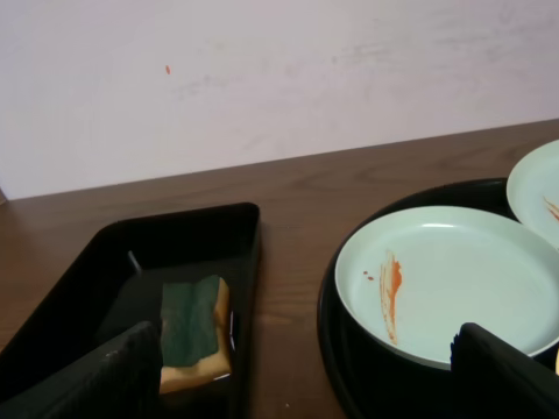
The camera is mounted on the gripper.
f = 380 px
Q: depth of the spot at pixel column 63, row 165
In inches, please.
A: 25.0
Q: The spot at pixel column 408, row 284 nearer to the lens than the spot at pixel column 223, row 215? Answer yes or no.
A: Yes
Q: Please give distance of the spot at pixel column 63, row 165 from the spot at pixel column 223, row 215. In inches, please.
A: 14.5
